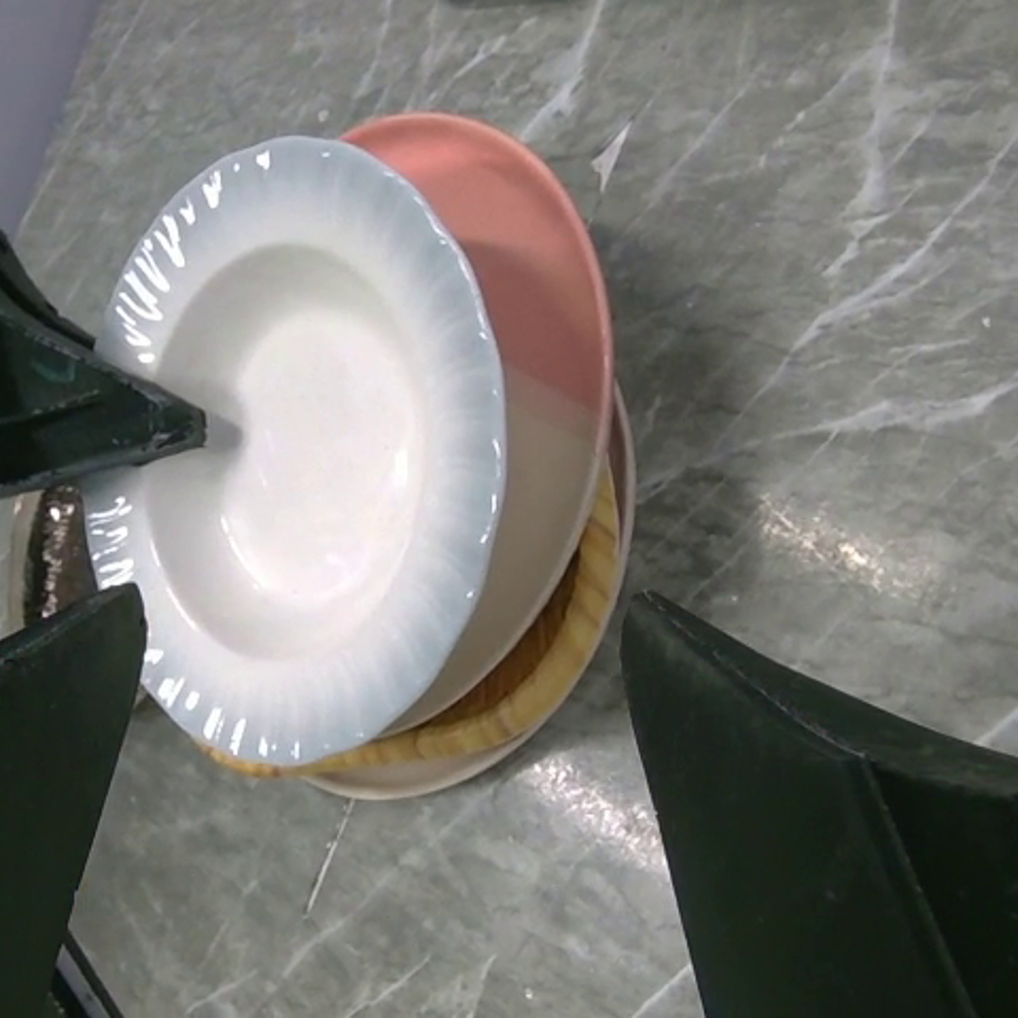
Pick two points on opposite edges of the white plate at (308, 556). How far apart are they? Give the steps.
Real size: about 17.5 cm
Opposite edges: (268, 761), (327, 140)
Size in the image = sqrt((327 - 268)^2 + (761 - 140)^2) = 624 px
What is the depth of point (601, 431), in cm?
21.3
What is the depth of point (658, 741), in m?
0.127
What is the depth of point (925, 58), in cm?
24.0
